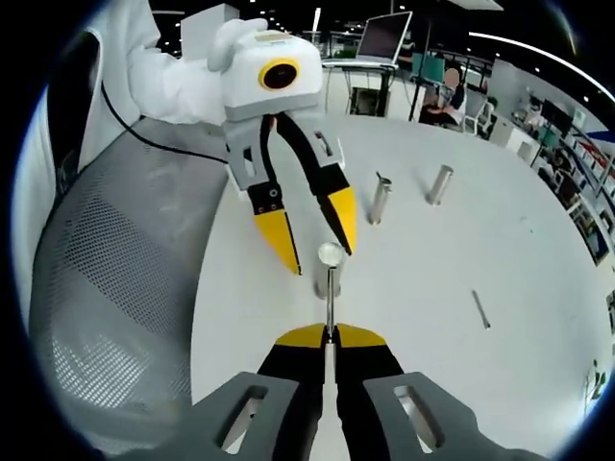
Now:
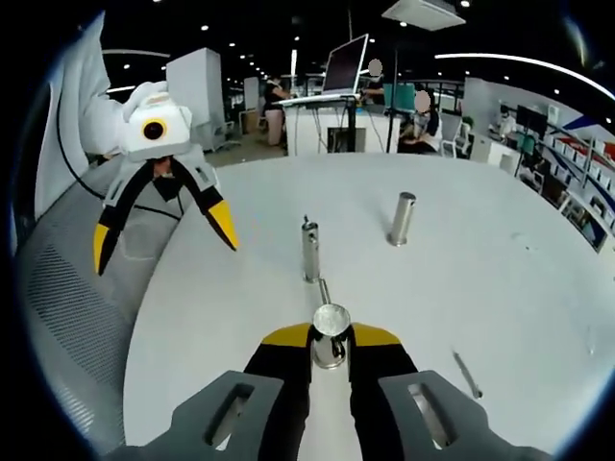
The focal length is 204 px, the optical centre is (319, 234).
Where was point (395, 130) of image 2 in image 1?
[420, 97]
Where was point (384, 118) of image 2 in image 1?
[410, 85]
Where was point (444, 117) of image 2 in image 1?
[469, 93]
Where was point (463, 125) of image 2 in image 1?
[487, 104]
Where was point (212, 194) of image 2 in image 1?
moved
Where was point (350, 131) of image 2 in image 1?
[380, 95]
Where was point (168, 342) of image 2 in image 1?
[246, 278]
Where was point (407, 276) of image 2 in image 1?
[441, 231]
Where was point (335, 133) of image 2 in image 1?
[359, 92]
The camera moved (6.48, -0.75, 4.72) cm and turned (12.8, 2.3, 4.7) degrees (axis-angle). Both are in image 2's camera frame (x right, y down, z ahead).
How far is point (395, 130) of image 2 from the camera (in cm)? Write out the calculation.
Match in image 1: (420, 97)
Lens distortion: too large to triangulate
Depth ≈ 184.2 cm
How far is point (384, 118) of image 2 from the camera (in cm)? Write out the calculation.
Match in image 1: (410, 85)
Lens distortion: too large to triangulate
Depth ≈ 176.8 cm
